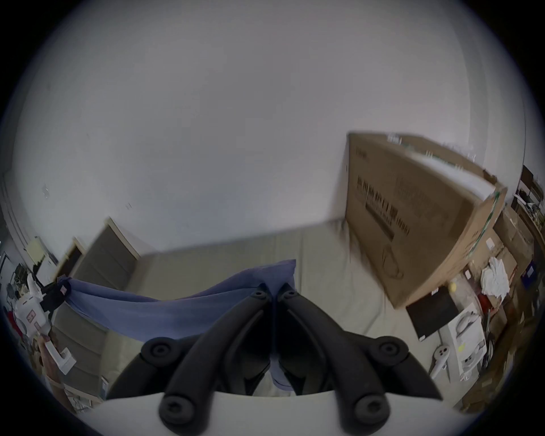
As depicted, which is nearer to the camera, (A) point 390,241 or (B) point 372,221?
(A) point 390,241

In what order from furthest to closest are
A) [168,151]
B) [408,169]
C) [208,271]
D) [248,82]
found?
[208,271]
[168,151]
[248,82]
[408,169]

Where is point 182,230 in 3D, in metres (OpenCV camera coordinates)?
(-0.545, 0.071, 0.880)

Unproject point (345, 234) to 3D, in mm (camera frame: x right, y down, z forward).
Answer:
(368, 79, 765)

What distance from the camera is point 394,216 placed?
469 millimetres

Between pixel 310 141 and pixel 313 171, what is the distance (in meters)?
0.148

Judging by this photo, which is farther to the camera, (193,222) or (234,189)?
(193,222)

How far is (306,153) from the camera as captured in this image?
0.684 metres

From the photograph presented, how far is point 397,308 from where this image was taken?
41.6cm

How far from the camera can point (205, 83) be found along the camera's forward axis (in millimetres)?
455

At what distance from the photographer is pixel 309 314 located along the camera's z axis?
0.070 metres

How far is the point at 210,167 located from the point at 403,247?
2.769ft

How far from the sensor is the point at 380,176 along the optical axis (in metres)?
0.515

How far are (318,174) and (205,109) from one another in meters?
0.593

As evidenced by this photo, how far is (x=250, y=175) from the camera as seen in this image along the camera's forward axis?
28.63 inches

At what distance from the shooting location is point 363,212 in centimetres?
69.9

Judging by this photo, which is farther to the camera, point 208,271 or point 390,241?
point 208,271

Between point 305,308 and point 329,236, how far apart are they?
750 millimetres

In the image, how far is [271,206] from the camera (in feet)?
2.768

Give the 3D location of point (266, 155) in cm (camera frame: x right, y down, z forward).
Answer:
(-2.7, -27.5, 67.8)

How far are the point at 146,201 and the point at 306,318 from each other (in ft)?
3.289

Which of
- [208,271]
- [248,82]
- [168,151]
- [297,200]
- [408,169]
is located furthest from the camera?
[297,200]

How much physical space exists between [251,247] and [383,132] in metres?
0.911
